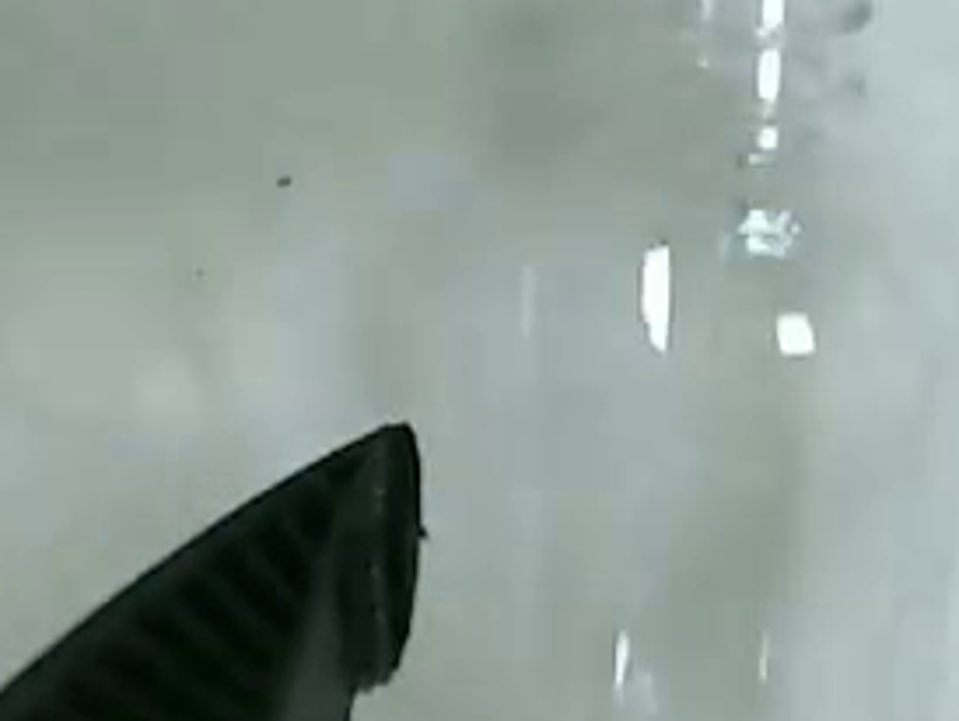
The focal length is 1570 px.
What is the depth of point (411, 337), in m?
0.154
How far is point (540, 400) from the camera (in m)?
0.157
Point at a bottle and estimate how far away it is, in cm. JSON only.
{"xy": [736, 295], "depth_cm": 15.3}
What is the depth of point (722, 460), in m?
0.159
